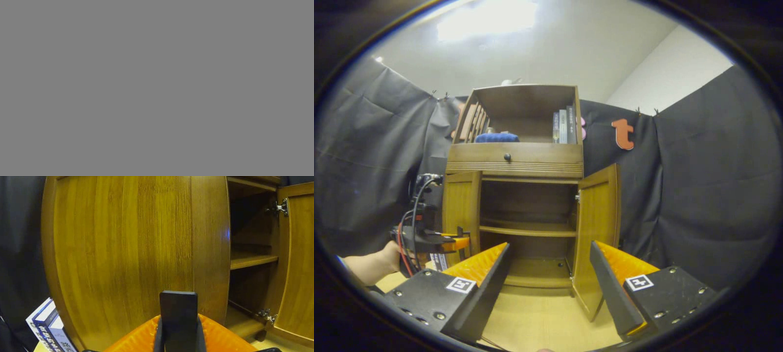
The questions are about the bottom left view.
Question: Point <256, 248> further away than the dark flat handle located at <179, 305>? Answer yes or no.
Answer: yes

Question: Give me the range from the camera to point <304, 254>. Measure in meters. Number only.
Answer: 0.263

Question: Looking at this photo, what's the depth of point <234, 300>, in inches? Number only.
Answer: 22.2

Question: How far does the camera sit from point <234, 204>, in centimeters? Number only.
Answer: 47.9

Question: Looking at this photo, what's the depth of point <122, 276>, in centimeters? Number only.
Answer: 17.0

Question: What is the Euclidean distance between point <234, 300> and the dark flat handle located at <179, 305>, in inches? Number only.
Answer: 21.6

